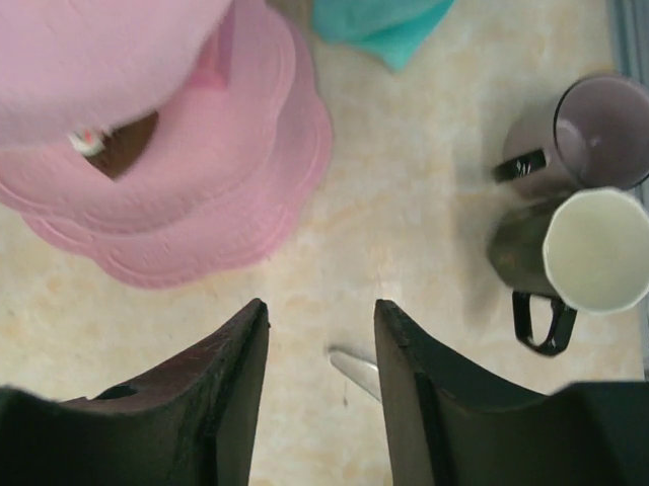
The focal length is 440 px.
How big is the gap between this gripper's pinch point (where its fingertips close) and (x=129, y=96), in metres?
0.109

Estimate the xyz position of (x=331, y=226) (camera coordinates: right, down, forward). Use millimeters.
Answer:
(6, -15, 384)

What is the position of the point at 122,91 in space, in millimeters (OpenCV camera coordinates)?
(-77, -58, 169)

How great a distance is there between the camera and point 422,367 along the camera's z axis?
8.6 centimetres

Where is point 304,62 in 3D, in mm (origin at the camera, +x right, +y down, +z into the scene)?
(-17, -159, 386)

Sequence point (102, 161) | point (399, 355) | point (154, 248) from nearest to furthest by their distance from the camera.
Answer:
point (399, 355) < point (102, 161) < point (154, 248)

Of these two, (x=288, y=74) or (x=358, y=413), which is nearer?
(x=288, y=74)

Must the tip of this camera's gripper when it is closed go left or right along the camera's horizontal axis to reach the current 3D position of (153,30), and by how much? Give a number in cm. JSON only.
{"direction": "left", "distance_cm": 6.7}

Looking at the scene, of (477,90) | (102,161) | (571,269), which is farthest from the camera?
(477,90)

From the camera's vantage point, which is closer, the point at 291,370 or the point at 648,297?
the point at 291,370

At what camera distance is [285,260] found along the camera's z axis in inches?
14.94

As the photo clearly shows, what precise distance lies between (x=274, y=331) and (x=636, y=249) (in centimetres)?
28.0

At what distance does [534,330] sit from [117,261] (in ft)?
1.211

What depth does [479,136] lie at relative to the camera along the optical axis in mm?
397

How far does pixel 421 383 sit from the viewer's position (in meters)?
0.079

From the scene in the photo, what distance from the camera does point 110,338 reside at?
0.367m

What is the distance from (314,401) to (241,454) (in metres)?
0.292

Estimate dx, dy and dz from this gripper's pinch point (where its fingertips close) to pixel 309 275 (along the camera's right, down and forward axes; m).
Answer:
(-0.012, 0.007, 0.232)

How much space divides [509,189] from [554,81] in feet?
0.373

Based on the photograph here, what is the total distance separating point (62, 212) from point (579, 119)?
398mm

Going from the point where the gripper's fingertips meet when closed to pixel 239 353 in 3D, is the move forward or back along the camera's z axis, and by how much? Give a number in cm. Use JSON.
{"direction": "back", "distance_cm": 5.2}

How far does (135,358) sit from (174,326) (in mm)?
42

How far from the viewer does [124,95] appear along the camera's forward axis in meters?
0.168

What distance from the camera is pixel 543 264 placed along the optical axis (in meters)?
0.287

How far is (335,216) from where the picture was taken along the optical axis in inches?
15.13

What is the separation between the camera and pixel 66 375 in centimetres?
36.3
